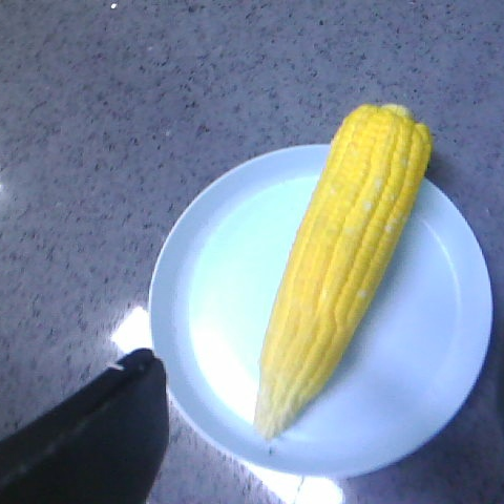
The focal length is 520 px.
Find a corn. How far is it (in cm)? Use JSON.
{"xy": [364, 194], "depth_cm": 25.0}
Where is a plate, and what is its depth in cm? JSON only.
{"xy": [406, 373], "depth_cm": 28.2}
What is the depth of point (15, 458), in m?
0.073
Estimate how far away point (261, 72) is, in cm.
34.2
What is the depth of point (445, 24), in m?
0.342
